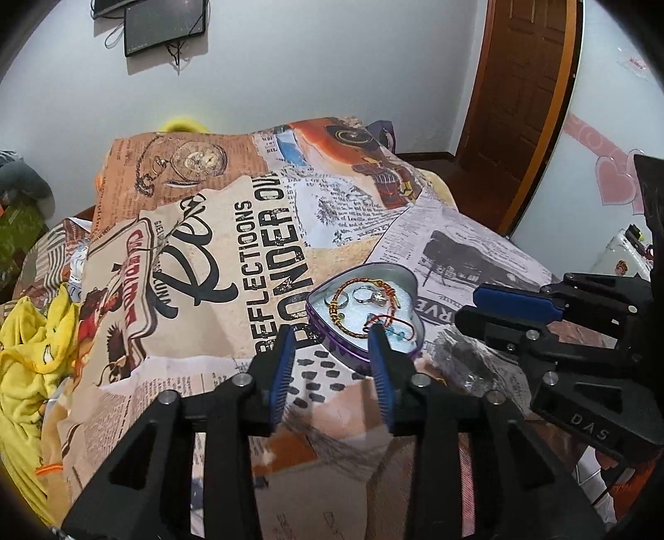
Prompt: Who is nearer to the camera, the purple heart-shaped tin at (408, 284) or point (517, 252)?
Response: the purple heart-shaped tin at (408, 284)

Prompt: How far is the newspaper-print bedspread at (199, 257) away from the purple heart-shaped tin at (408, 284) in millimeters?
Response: about 221 mm

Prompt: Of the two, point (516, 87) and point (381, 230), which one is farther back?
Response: point (516, 87)

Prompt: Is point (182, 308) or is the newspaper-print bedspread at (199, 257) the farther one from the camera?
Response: the newspaper-print bedspread at (199, 257)

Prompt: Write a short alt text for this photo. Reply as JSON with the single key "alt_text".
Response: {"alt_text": "Black gripper jaws with blue pads in front of an open container of bracelets on a printed bedspread"}

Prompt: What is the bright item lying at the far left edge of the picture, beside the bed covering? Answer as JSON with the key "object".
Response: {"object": "crumpled yellow cloth"}

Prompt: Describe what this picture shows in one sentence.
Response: A robot gripper's black and blue jaws reach over a bed with a newspaper-style cover, where an open tin holds bracelets, in a room with pale walls and a brown door.

